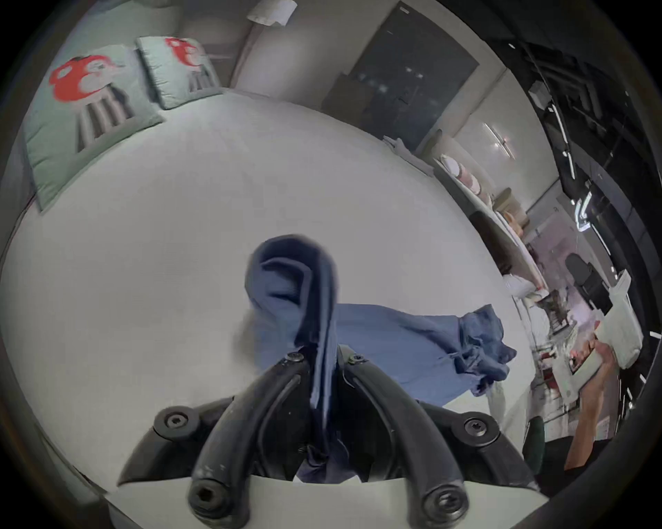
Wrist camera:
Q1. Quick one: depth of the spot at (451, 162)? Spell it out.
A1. Two hundred twenty-four centimetres.

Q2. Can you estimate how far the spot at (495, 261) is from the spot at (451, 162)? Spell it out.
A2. One hundred seventy centimetres.

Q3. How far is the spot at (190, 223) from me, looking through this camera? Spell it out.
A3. Twenty-two centimetres.

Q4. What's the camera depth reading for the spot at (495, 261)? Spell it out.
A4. One hundred thirty-eight centimetres.

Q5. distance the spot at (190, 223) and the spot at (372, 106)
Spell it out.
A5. Two hundred eighty-six centimetres.

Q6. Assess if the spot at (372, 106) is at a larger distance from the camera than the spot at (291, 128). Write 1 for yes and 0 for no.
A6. 1

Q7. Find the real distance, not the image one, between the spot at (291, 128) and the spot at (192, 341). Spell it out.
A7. Sixty-nine centimetres.

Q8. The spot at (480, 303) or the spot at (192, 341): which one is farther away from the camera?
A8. The spot at (480, 303).

